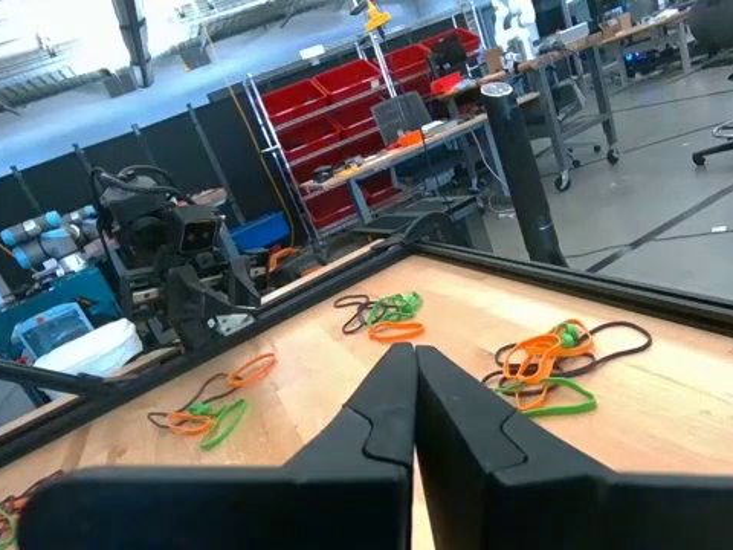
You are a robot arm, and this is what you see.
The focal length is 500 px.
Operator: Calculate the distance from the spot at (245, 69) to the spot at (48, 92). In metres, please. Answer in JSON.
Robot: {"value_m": 1.60}
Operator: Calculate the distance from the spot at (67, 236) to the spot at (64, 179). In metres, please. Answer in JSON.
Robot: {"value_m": 1.67}
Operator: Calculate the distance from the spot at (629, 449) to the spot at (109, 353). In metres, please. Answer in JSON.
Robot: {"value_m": 2.31}
